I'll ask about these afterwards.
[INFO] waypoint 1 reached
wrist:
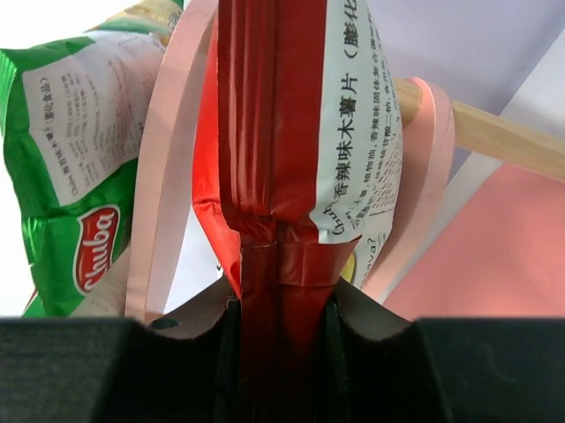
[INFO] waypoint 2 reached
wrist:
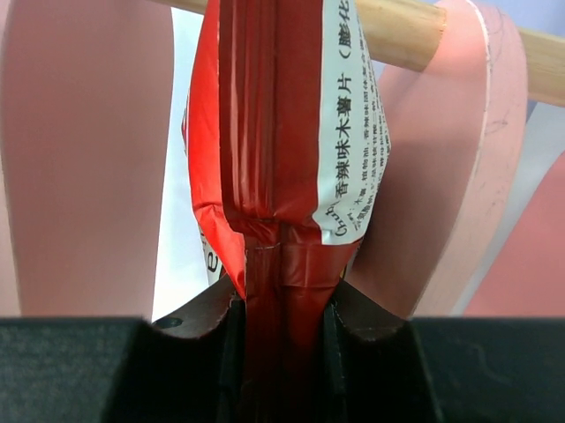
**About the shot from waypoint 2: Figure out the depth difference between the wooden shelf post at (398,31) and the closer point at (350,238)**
Around 2.8 in.

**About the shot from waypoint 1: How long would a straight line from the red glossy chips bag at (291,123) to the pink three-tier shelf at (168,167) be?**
Around 5.7 in.

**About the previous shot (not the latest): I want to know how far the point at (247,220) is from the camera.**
Around 3.2 in.

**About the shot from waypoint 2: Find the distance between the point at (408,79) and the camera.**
Around 7.4 in.

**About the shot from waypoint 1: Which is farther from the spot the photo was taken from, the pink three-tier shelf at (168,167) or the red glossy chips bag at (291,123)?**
The pink three-tier shelf.

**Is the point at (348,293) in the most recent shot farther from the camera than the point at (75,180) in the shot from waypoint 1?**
No.

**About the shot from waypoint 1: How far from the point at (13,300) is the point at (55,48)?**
Around 31.9 in.

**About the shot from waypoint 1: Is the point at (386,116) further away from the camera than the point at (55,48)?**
No.

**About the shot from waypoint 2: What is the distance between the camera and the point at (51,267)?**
Around 6.0 in.

